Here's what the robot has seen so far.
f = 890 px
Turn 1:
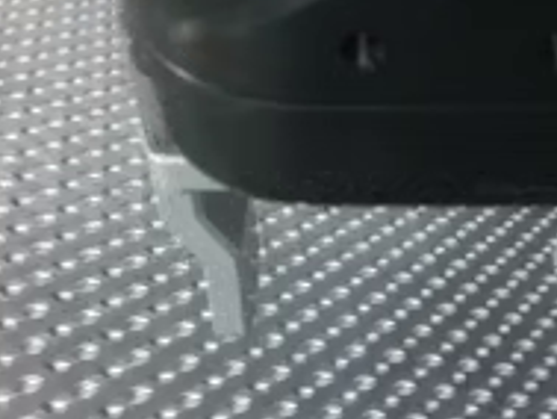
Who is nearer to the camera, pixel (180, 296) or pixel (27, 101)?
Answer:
pixel (180, 296)
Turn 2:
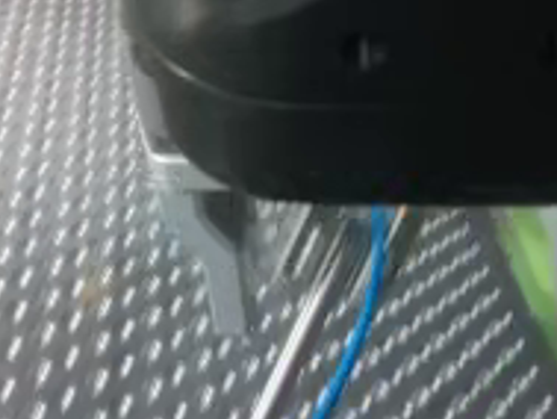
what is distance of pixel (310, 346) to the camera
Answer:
24.6 cm
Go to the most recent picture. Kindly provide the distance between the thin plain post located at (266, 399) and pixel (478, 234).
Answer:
30.0 cm
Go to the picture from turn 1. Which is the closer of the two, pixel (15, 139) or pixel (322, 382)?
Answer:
pixel (322, 382)
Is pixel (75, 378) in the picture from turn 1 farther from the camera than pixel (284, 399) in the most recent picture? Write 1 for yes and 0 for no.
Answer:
1
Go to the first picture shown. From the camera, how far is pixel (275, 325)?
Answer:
40.4 cm
